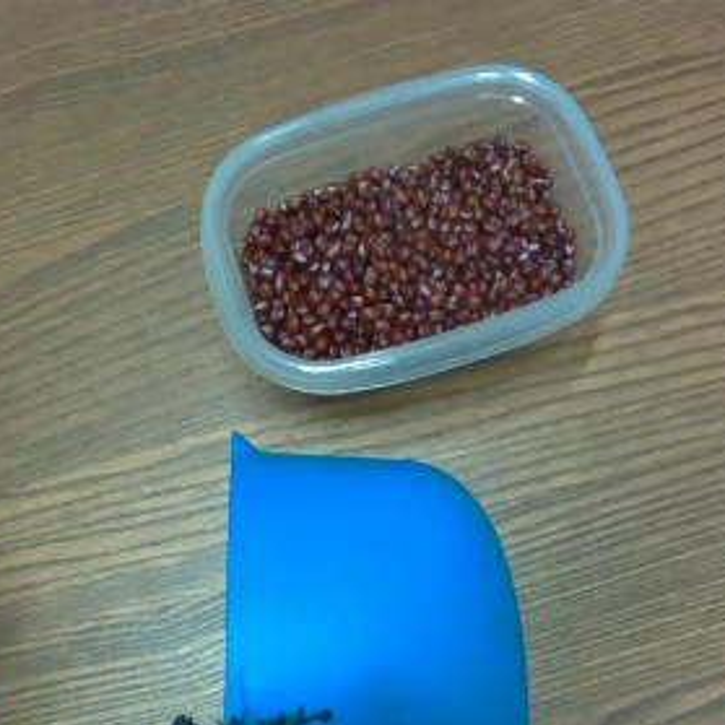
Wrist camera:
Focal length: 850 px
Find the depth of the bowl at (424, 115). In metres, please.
About 0.352 m.
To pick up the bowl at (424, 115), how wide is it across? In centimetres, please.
About 16.2 cm.
